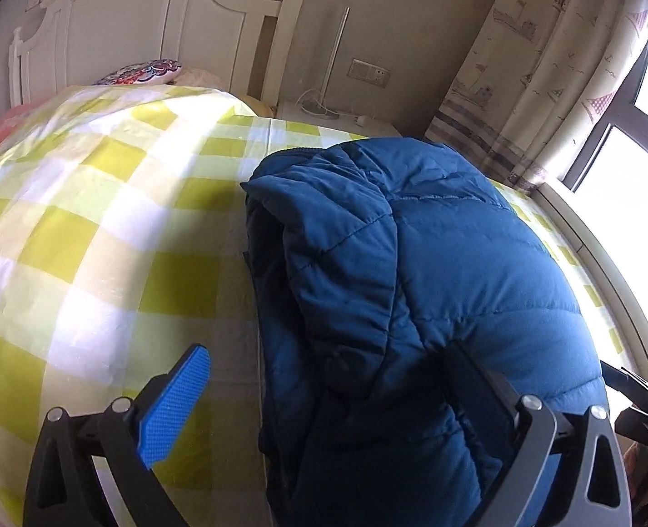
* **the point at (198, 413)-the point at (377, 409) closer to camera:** point at (377, 409)
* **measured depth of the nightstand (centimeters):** 98
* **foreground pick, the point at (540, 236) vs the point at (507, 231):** point at (507, 231)
